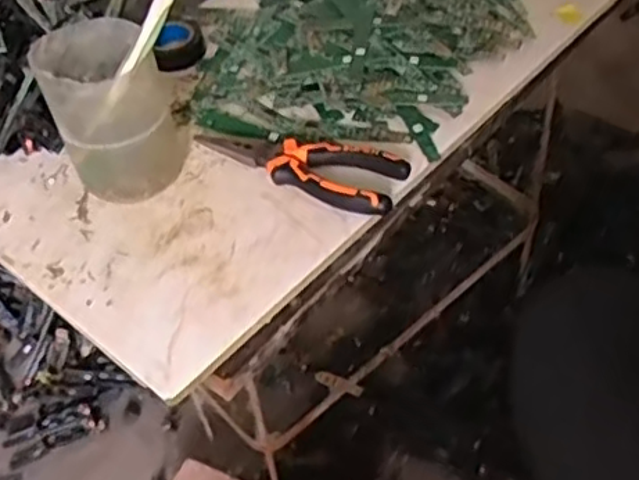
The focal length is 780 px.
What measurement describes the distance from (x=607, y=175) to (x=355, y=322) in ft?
1.24

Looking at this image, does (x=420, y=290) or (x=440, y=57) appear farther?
(x=420, y=290)

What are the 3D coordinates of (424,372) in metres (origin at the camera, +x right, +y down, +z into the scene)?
(0.122, 0.153, 0.904)

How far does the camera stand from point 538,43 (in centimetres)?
62.5

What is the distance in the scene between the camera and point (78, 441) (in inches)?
35.63

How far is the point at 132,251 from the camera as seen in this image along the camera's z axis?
20.37 inches

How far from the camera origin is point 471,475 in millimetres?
838

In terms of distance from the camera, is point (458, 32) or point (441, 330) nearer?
point (458, 32)

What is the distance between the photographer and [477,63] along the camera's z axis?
61.2 centimetres

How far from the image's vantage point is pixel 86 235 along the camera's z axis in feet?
1.75

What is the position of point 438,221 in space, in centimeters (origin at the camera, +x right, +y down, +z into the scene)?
(16.0, -2.5, 104.8)

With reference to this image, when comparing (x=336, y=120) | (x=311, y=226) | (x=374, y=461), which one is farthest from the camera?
(x=374, y=461)

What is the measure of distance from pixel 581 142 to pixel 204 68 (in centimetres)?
68.9

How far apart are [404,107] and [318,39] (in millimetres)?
99

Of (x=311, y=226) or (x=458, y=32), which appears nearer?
(x=311, y=226)

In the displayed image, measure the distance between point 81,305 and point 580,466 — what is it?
1.050ft

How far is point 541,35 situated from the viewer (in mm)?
632

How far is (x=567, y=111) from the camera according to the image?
115.9 cm

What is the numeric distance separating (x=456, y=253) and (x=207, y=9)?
492mm

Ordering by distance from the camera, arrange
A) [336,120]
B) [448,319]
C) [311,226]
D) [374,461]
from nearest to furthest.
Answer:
1. [311,226]
2. [336,120]
3. [374,461]
4. [448,319]

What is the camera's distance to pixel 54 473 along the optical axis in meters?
0.89

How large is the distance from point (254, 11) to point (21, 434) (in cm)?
56.3

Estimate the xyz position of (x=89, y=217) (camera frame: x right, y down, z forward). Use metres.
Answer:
(-0.157, -0.016, 0.542)
